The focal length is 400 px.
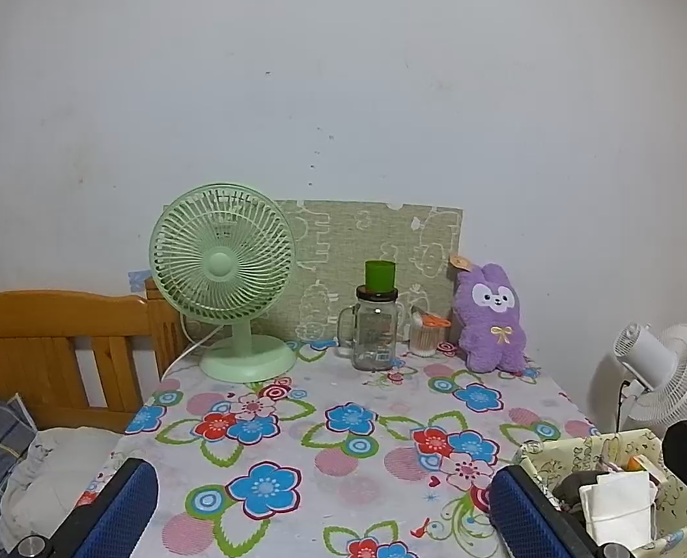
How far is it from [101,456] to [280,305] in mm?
452

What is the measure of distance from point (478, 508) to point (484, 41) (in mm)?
832

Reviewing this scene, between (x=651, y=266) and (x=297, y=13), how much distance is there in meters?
1.012

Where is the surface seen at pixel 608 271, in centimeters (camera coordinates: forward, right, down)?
(82.6, 64.4, -4.5)

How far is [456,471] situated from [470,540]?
114 millimetres

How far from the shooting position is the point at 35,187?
699 mm

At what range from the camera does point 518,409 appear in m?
0.571

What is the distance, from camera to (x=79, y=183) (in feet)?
2.335

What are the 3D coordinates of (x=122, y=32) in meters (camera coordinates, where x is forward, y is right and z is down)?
(0.640, -0.447, -0.551)

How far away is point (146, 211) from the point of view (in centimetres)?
74.1

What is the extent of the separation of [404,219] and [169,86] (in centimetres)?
54.4

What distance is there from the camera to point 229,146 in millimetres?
727

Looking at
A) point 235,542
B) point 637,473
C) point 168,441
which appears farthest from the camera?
point 168,441

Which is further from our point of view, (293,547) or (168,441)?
(168,441)

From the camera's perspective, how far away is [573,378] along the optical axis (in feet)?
2.910

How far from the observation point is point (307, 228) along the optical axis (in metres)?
0.776

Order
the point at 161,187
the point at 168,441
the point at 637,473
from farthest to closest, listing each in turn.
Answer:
the point at 161,187
the point at 168,441
the point at 637,473

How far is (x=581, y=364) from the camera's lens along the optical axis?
0.878 m

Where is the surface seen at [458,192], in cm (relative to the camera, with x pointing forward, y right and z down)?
(77.3, 22.9, -17.9)

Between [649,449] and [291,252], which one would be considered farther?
[291,252]

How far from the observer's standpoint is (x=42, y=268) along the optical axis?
0.741m

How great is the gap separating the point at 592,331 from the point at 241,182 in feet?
2.871

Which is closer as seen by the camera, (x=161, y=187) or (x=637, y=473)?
(x=637, y=473)
